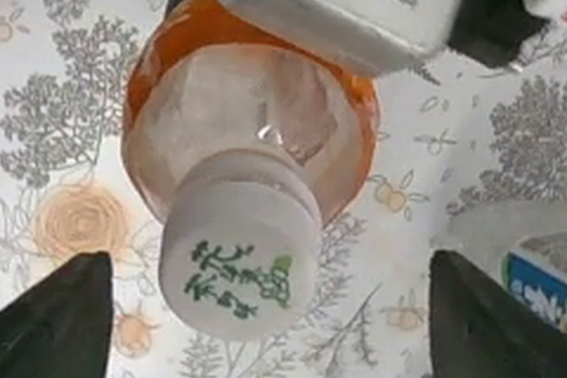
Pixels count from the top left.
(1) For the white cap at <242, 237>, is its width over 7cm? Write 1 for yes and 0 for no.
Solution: 0
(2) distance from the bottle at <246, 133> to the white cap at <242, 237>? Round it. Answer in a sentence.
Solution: From the bottle at <246, 133> to the white cap at <242, 237> it is 3cm.
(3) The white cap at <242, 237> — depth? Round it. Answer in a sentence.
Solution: From where the picture was taken, the white cap at <242, 237> is about 17cm away.
